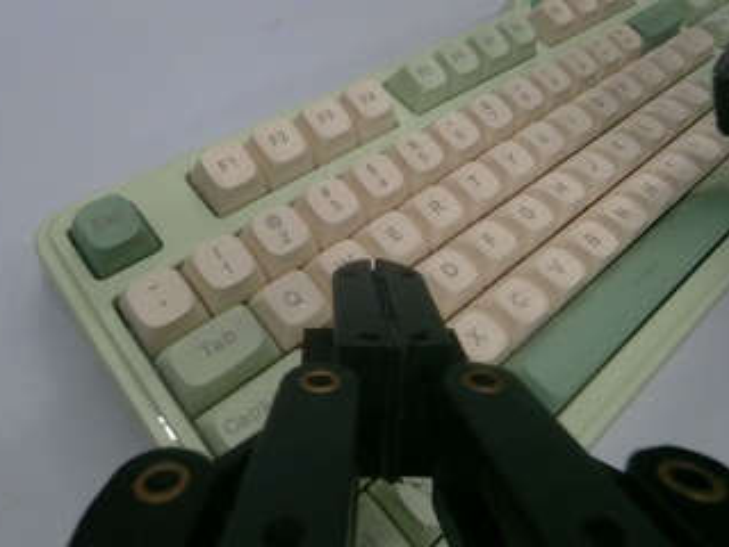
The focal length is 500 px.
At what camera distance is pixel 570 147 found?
0.627 ft

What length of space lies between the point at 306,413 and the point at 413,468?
1.00 inches

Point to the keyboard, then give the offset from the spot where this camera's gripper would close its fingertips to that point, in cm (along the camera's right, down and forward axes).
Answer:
(522, 172), offset (5.4, -4.2, 6.0)

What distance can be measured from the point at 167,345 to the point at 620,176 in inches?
6.58

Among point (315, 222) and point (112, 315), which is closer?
point (112, 315)

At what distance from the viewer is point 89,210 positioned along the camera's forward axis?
0.126 metres

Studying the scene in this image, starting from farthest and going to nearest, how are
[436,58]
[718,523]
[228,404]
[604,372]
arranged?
1. [436,58]
2. [604,372]
3. [228,404]
4. [718,523]

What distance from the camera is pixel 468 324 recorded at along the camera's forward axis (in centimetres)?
13.8

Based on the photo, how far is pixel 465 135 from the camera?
175 mm

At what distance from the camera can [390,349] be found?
7.6cm

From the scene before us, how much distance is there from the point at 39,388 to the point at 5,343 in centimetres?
2.0

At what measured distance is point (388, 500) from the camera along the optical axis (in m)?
0.105

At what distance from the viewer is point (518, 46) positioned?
210mm

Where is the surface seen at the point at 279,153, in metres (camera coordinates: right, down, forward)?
(-0.027, -0.037, 0.152)

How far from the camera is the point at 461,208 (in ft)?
0.527

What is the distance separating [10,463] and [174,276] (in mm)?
69

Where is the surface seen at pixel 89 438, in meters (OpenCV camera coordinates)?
(-0.077, 0.046, 0.132)

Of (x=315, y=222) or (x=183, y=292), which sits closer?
(x=183, y=292)
